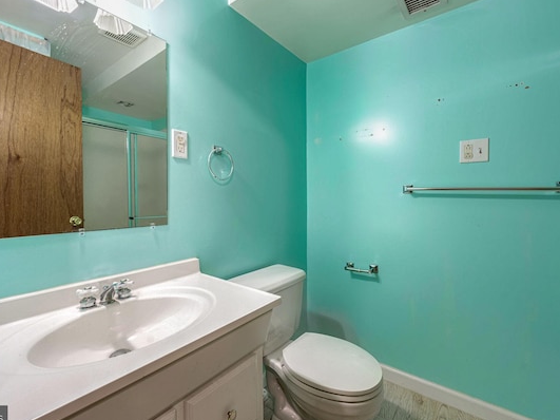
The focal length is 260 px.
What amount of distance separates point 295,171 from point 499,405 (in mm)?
1701

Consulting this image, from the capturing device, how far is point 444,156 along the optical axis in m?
1.46

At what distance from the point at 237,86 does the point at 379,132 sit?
2.99 feet

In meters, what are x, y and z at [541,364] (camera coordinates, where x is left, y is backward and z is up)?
(-1.24, -1.29, -0.73)

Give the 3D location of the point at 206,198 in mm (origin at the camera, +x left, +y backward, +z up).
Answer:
(364, -1247, 57)

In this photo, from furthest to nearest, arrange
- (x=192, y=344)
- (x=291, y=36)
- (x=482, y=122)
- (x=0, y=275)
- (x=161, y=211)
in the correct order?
(x=291, y=36)
(x=482, y=122)
(x=161, y=211)
(x=0, y=275)
(x=192, y=344)

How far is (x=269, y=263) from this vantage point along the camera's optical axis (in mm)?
1629

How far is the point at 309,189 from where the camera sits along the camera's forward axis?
1.98m

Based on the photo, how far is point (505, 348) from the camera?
4.48 ft

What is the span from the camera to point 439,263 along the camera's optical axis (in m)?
1.50

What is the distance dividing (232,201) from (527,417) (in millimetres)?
1809

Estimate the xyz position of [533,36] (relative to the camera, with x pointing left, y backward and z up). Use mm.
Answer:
(-1197, -1244, 826)

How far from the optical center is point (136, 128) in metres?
1.01

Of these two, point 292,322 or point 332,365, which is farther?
point 292,322

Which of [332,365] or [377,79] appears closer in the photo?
[332,365]

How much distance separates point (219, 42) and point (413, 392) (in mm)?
2246

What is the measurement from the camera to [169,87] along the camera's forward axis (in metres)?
1.08

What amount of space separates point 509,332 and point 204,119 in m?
1.85

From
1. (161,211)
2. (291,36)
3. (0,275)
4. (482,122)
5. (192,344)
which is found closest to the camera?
(192,344)

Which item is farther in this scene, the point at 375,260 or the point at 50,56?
the point at 375,260

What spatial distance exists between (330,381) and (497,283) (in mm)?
1015

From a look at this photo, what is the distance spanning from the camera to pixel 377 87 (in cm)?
164

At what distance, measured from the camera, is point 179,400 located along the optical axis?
0.62 meters
